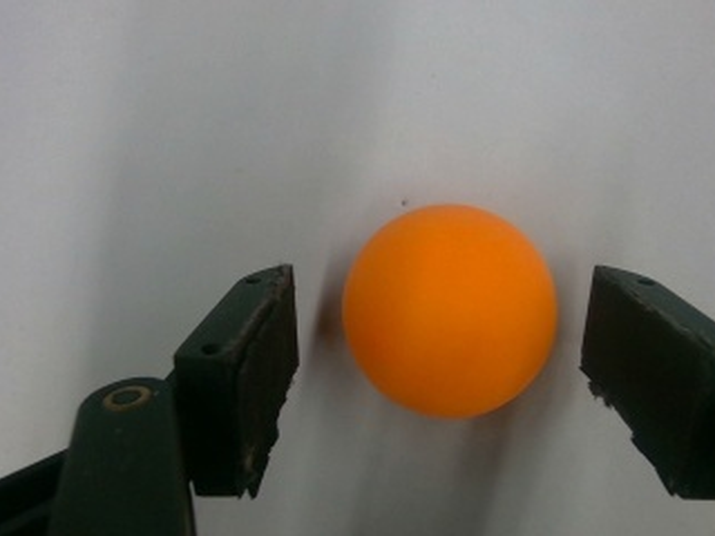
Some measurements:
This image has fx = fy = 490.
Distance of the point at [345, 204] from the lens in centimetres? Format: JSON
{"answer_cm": 12.5}
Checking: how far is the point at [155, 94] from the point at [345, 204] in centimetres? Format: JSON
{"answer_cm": 6.0}
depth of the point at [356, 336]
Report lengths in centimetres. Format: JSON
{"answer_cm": 9.2}
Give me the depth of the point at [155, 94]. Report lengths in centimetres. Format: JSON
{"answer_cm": 13.5}
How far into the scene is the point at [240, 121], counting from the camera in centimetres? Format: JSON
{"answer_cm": 13.0}
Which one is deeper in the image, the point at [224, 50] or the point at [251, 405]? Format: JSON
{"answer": "point at [224, 50]"}
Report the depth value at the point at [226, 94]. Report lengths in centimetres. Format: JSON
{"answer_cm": 13.1}
